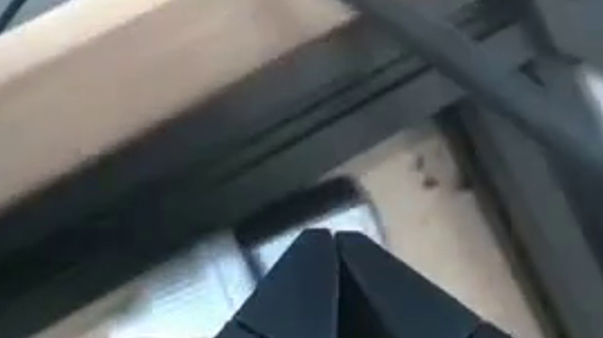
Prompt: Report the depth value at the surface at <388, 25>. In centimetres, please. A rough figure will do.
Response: Approximately 12 centimetres.

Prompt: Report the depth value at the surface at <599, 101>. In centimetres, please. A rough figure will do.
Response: Approximately 12 centimetres.

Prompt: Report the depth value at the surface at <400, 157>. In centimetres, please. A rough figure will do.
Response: Approximately 14 centimetres.

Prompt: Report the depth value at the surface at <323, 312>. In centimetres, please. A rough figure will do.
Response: Approximately 8 centimetres.

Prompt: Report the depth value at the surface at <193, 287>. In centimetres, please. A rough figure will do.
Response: Approximately 12 centimetres.

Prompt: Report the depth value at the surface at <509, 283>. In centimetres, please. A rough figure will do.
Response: Approximately 14 centimetres.

